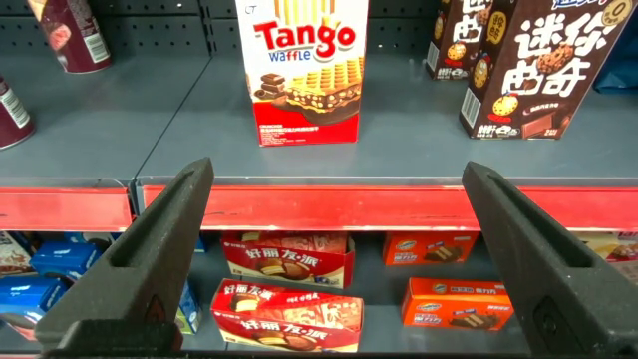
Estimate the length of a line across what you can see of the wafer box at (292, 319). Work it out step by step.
Actual span ~ 23.5 cm
Opposite edges: (211, 308), (360, 329)
Span in pixels = sqrt((360 - 211)**2 + (329 - 308)**2) = 150 px
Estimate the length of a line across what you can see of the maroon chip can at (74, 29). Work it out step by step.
Actual span ~ 6.5 cm
Opposite edges: (49, 42), (95, 19)
Span in pixels = sqrt((95 - 49)**2 + (42 - 19)**2) = 51 px
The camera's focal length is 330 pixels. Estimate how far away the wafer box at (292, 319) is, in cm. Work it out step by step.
Depth = focal length * actual span / span in pixels = 330 * 23.5 / 150 = 51.7 cm
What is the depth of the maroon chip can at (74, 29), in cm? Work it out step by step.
Depth = focal length * actual span / span in pixels = 330 * 6.5 / 51 = 42.1 cm
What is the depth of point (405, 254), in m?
0.68
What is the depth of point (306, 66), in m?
0.28
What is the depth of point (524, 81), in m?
0.30
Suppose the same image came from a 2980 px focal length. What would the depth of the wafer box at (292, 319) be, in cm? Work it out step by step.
Depth = focal length * actual span / span in pixels = 2980 * 23.5 / 150 = 466.9 cm
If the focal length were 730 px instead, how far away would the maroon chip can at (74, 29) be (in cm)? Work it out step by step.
Depth = focal length * actual span / span in pixels = 730 * 6.5 / 51 = 93.0 cm
